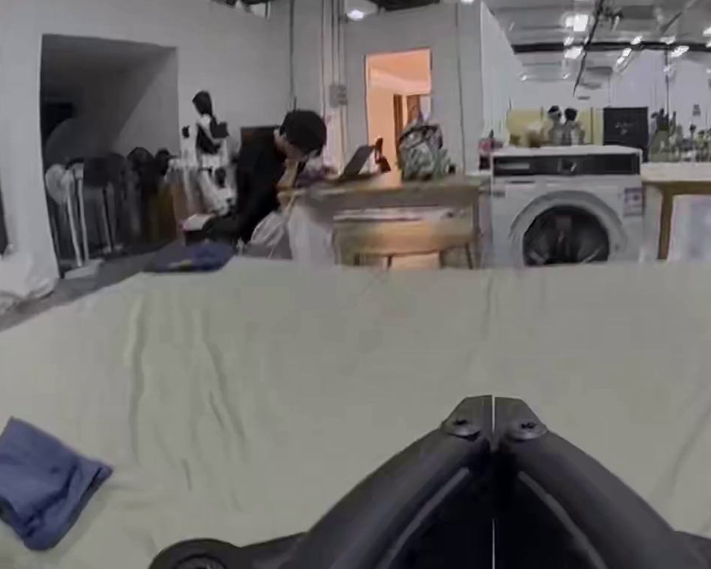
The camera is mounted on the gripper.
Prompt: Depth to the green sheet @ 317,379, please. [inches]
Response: It's about 27.1 in away.

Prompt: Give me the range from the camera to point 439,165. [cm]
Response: 181.7 cm, roughly.

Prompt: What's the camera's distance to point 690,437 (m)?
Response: Close to 0.367 m.

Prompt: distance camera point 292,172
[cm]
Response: It's roughly 200.9 cm from the lens.

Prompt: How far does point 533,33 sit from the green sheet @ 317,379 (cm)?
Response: They're about 899.6 cm apart.

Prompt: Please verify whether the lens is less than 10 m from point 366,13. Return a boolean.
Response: true

